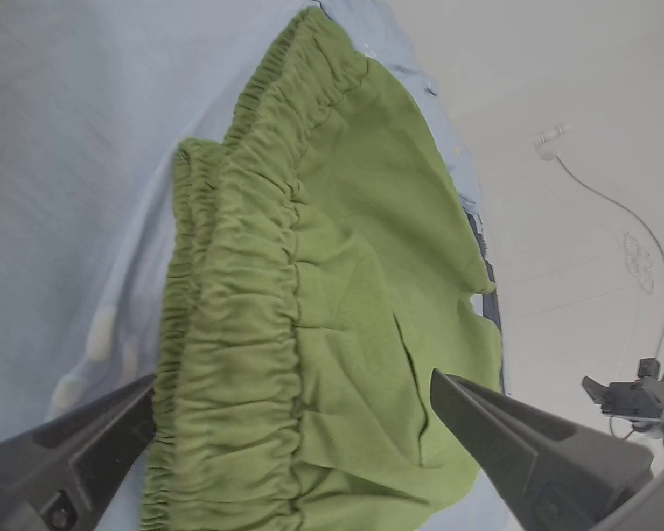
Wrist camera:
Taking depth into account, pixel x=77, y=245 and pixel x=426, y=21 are 167.6 centimeters apart.
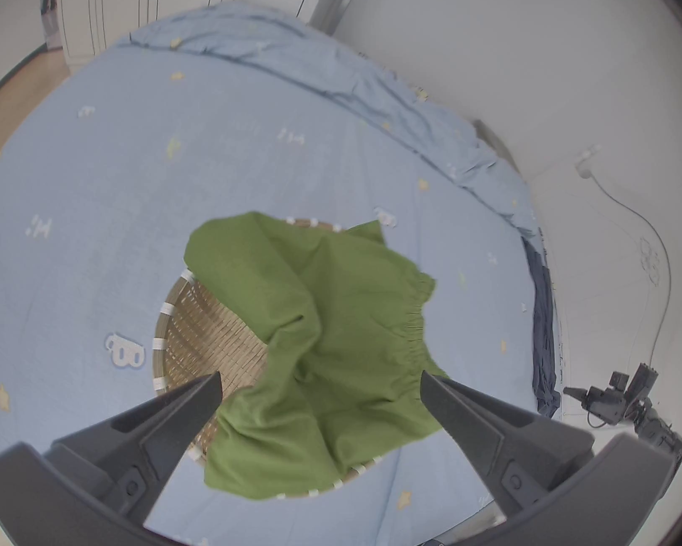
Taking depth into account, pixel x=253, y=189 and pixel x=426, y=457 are 51.1 centimeters apart.
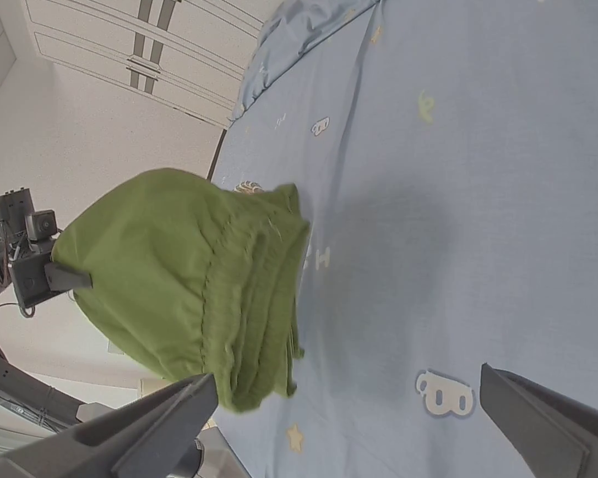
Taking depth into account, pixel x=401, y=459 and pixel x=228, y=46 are 179.3 centimeters apart.
